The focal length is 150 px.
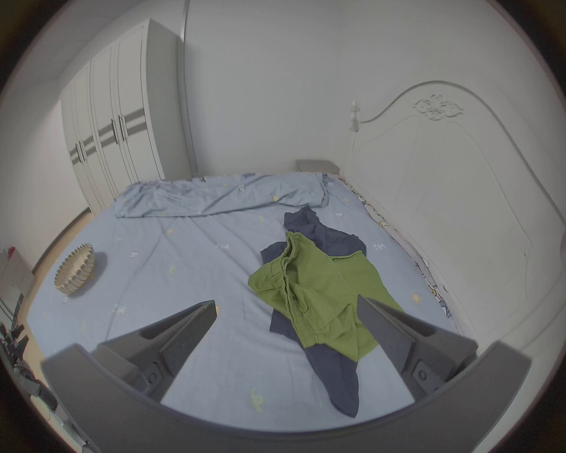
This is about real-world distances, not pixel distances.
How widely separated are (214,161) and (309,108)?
1.159 metres

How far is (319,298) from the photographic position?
31.4cm

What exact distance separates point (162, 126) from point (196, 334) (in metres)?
1.610

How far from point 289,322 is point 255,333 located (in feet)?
0.279

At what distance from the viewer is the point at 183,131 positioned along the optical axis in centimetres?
128.4

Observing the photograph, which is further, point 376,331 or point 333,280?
point 333,280

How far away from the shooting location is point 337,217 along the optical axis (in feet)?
2.279

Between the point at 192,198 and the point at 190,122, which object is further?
the point at 190,122

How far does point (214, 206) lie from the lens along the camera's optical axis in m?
0.712

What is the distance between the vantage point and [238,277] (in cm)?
43.2

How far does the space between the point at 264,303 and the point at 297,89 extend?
1.721 metres

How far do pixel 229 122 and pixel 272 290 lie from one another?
163.0 centimetres

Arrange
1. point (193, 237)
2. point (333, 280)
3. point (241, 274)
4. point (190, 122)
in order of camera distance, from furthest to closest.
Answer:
point (190, 122) → point (193, 237) → point (241, 274) → point (333, 280)

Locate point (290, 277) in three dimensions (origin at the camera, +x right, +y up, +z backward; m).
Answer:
(0.023, -0.134, -0.394)

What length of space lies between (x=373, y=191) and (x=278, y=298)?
77.9cm

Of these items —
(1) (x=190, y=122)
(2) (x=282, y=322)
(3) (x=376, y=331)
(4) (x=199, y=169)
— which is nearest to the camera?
(3) (x=376, y=331)

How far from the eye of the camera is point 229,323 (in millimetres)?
324

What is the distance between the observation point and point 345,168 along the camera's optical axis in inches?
43.10

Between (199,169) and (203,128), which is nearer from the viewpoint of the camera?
(203,128)

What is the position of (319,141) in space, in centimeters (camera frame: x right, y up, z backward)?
(40.3, 91.8, -149.5)

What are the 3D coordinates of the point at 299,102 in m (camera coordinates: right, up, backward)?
(0.175, 1.220, -1.239)

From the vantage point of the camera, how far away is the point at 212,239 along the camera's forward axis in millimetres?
564

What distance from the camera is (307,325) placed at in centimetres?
28.2
